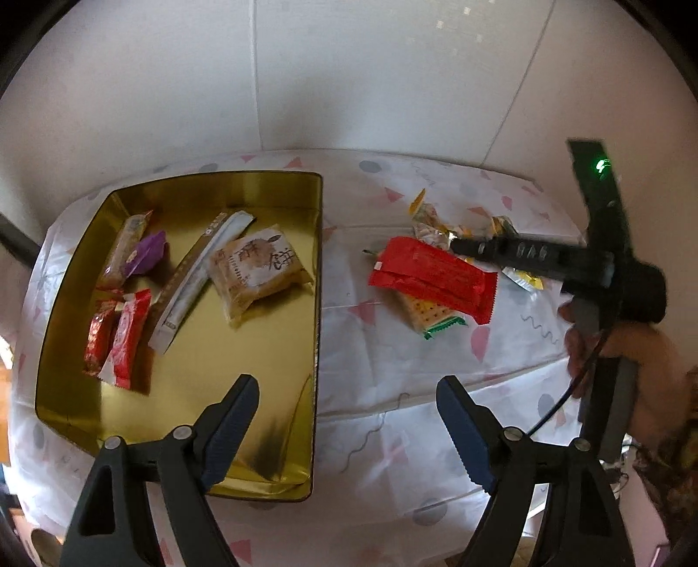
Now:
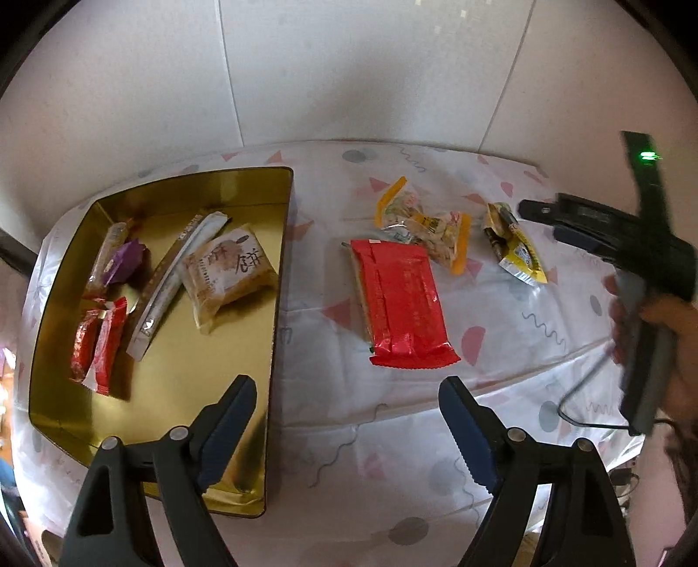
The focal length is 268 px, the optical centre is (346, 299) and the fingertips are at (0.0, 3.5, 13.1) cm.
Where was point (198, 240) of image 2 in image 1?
[224, 238]
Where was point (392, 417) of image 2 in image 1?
[414, 405]
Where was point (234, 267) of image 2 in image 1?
[267, 264]
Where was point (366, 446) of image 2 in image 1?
[391, 432]
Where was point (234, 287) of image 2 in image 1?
[268, 283]
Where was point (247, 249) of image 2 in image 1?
[279, 248]
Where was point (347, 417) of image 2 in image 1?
[374, 405]
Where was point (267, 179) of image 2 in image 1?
[295, 183]
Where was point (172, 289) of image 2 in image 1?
[199, 284]
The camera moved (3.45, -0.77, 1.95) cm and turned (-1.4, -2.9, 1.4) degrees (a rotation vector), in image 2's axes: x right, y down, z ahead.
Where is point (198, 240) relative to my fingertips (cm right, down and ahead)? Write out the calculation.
Match in image 1: (224, 238)
Lens distortion: too large to triangulate
Estimated depth ≈ 23.7 cm
Right of the camera ≈ -15.1 cm
Down from the camera ≈ -6.0 cm
Offset = (right, down, depth) - fingertips = (-15.1, -6.0, 23.7) - (0.0, 3.5, 13.1) = (-15.1, -9.5, 10.6) cm
Between the fingers? no
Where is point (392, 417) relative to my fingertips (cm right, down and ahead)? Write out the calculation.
Match in image 1: (414, 405)
Lens distortion: too large to triangulate
Estimated depth ≈ 18.9 cm
Right of the camera ≈ 3.5 cm
Down from the camera ≈ 9.0 cm
Offset = (right, down, depth) - fingertips = (3.5, 9.0, 18.9) - (0.0, 3.5, 13.1) = (3.5, 5.5, 5.8) cm
Between the fingers? no
